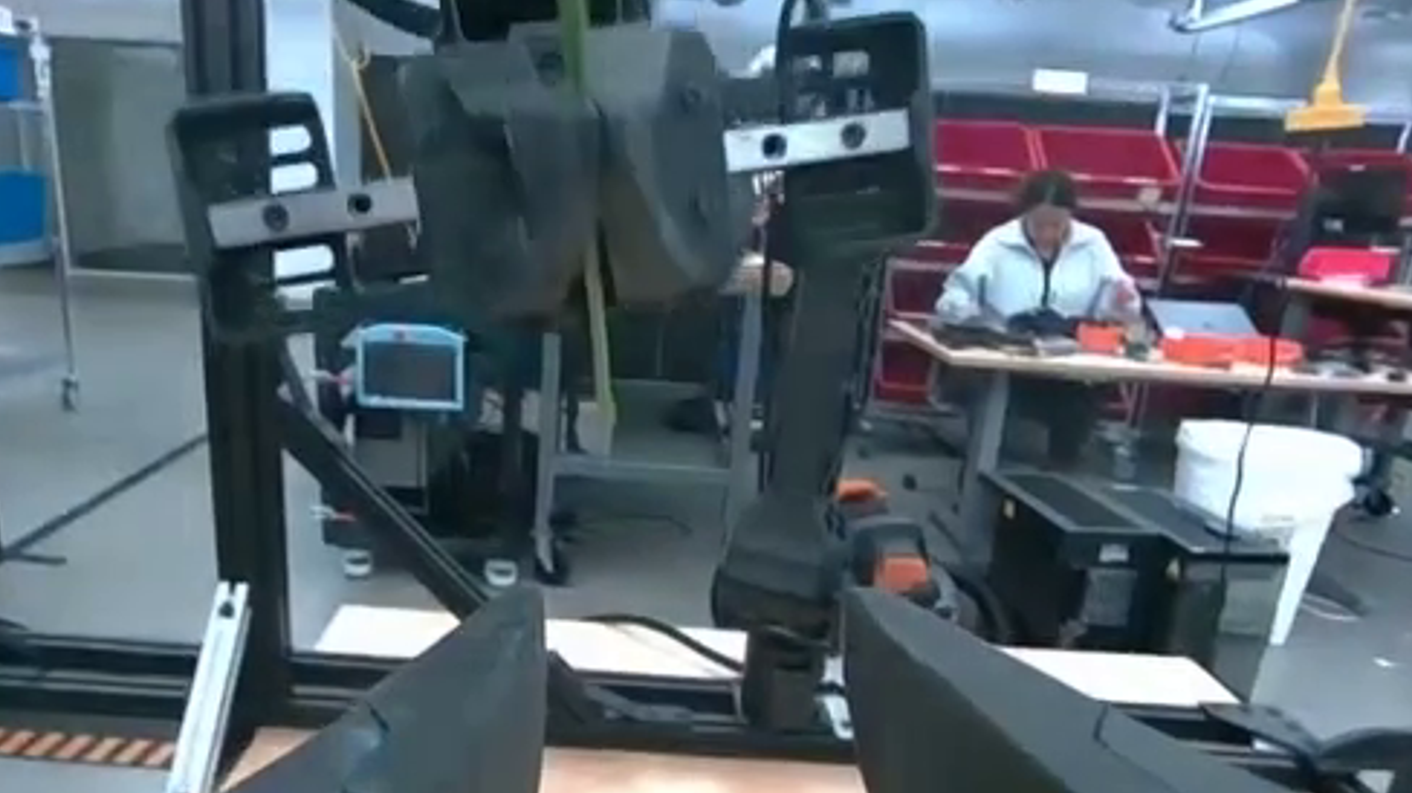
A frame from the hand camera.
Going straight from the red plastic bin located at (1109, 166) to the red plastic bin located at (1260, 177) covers 24 in.
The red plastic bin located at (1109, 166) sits 149 in from the camera.
